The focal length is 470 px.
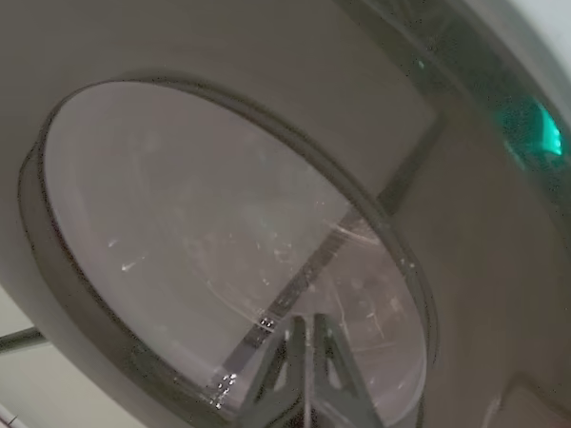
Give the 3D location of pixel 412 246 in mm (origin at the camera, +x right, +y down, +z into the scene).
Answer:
(56, 14, 202)

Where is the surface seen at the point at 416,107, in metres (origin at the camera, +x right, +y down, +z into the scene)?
(0.047, -0.037, 0.172)

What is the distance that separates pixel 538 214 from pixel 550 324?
5.3cm

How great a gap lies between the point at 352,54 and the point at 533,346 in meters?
0.145

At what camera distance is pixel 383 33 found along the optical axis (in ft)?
0.543

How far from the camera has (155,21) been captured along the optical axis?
203 millimetres

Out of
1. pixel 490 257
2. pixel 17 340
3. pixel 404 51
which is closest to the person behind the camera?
pixel 404 51

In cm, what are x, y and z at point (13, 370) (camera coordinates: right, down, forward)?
(-46.7, 26.7, 78.1)

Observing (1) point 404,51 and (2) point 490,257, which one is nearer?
(1) point 404,51

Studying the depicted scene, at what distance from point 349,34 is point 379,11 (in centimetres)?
1.2

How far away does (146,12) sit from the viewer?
202 mm

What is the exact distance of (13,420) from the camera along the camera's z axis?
0.999 meters

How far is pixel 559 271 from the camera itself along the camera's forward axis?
6.90 inches

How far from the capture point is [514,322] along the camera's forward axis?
19.6 centimetres

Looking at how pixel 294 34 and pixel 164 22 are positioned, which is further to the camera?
pixel 164 22

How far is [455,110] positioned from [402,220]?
1.95 inches

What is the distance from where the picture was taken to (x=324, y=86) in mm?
184

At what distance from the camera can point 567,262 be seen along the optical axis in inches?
6.77

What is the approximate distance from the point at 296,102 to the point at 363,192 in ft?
0.147

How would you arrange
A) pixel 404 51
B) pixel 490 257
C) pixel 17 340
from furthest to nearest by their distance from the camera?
pixel 17 340, pixel 490 257, pixel 404 51

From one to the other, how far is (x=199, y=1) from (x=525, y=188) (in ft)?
0.454

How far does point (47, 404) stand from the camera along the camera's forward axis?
819 millimetres
